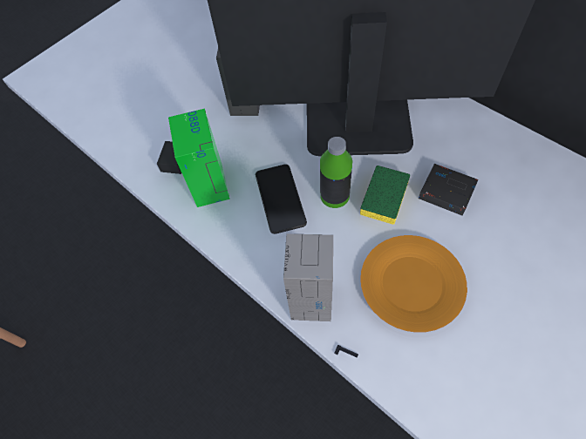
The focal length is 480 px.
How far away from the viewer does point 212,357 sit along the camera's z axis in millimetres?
1571

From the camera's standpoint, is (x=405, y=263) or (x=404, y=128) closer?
(x=405, y=263)

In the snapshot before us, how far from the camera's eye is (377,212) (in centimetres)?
88.9

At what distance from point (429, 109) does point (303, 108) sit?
0.902 feet

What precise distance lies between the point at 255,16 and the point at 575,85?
24.83 inches

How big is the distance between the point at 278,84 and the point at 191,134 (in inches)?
8.38

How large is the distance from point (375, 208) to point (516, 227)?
0.261m

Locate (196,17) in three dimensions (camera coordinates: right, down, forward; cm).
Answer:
(-25.2, -52.9, 124.0)

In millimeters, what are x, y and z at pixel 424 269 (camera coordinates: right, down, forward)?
(233, 89, 852)

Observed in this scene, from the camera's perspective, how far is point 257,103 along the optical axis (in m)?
0.972

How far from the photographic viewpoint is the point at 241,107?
1037mm

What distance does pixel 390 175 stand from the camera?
0.927m

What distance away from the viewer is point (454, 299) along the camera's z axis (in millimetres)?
815

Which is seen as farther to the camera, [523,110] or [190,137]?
[523,110]

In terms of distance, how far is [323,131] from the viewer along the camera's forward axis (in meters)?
1.014

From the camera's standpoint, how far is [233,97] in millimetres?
959
